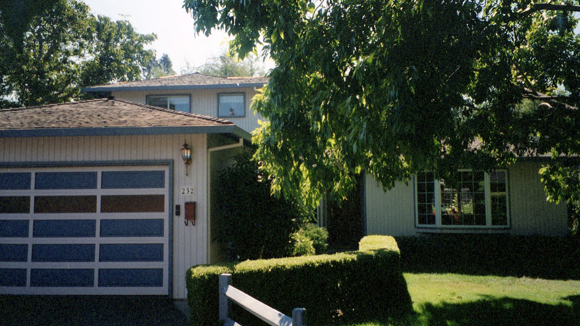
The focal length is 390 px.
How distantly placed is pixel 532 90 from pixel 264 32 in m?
5.07

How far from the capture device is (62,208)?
7.65 metres

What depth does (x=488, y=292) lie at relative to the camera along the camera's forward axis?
8133 mm

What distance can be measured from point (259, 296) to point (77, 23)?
24.7 m

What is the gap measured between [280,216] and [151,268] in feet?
8.74

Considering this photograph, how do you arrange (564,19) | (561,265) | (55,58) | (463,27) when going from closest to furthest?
(463,27), (564,19), (561,265), (55,58)

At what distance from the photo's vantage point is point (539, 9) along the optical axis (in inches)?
237

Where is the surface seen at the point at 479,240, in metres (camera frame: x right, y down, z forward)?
(5.54, 2.28, 11.37)

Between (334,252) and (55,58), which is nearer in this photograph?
(334,252)

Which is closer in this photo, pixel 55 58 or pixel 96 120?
pixel 96 120

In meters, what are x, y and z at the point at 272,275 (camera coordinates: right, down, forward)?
(-0.26, 1.69, 5.82)

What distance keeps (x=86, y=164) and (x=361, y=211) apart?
29.5ft

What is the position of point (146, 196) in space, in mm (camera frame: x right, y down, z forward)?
(-2814, 665, 7590)

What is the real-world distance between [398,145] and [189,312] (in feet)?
12.9

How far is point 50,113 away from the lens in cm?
858

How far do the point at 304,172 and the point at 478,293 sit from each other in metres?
4.67

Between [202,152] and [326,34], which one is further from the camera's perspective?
[202,152]

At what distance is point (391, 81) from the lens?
4426mm

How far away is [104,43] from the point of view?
2581 cm

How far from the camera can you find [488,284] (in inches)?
349

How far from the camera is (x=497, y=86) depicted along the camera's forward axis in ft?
19.3

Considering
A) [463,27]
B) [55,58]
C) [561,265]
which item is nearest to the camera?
[463,27]

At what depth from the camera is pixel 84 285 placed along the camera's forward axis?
24.4 feet
